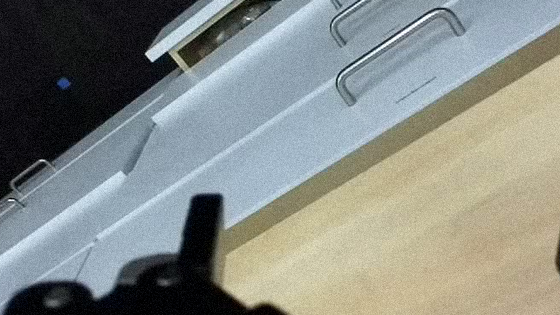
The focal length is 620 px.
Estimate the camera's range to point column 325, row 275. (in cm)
approx. 45.4 cm
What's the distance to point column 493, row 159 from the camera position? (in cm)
approx. 40.2 cm
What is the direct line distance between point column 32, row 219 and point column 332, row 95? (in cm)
approx. 59.9 cm
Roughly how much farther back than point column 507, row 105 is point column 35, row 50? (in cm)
approx. 92.6 cm
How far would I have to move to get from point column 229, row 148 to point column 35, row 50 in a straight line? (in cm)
approx. 85.4 cm
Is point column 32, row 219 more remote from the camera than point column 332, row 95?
yes
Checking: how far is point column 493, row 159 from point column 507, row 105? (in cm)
approx. 3.8 cm
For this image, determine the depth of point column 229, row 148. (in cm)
approx. 62.6 cm
